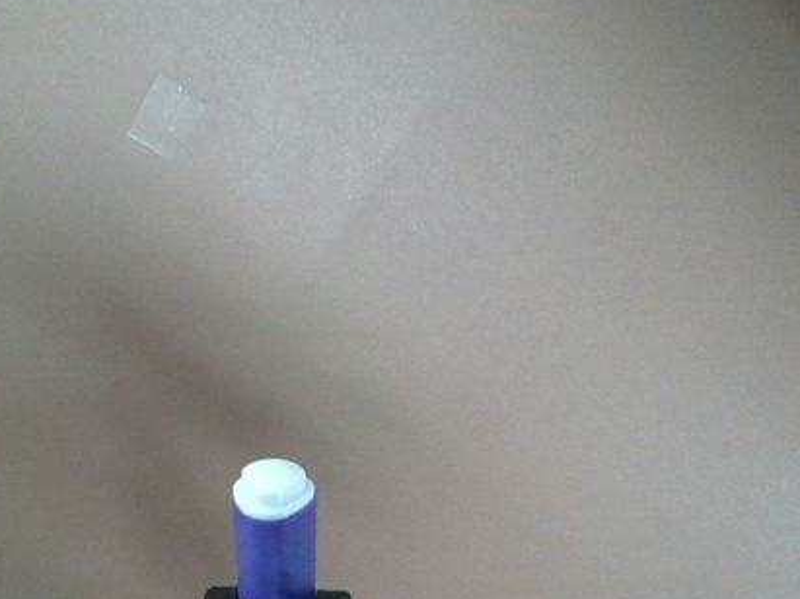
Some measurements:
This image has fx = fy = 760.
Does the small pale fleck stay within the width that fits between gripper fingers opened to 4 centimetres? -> yes
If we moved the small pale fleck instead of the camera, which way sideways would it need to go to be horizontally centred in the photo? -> right
